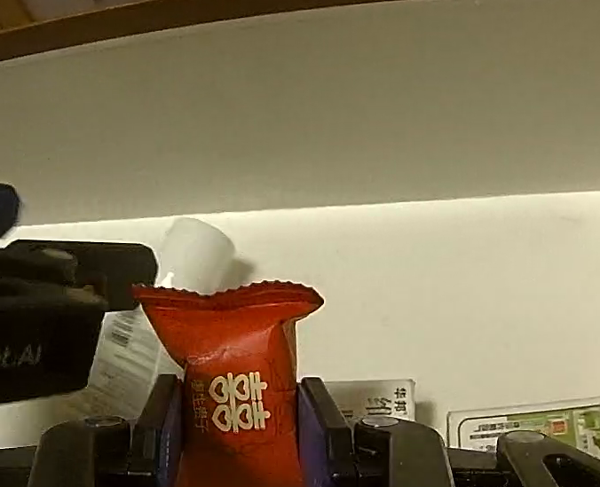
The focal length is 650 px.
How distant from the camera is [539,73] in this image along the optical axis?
212 mm

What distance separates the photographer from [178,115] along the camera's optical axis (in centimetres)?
24.1

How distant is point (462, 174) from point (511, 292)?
0.167 ft

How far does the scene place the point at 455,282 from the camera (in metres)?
0.255

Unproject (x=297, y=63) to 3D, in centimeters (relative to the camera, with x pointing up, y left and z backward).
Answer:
(6.0, 0.0, -21.7)

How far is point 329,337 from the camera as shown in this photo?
0.252 m

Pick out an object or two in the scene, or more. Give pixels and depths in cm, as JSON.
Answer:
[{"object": "red candy wrapper", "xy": [234, 402], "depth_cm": 13.3}]

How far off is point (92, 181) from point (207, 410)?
6.81 inches

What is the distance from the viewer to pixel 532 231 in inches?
10.24

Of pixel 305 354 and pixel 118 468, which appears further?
pixel 305 354

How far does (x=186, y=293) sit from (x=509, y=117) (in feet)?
0.478

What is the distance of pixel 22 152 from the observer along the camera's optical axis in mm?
262

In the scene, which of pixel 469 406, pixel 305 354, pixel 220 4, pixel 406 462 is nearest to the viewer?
pixel 406 462

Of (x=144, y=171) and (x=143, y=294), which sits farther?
(x=144, y=171)

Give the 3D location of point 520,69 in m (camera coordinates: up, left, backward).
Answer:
(0.058, -0.076, -0.212)

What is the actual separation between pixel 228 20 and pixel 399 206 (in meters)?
0.113

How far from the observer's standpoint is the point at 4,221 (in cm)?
20.4

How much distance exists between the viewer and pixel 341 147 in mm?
252
